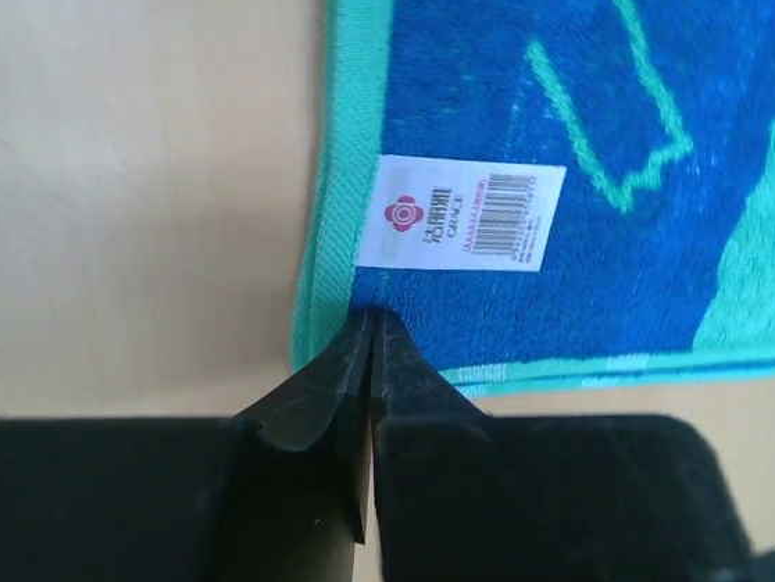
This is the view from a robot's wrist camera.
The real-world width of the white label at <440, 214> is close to 29 mm.
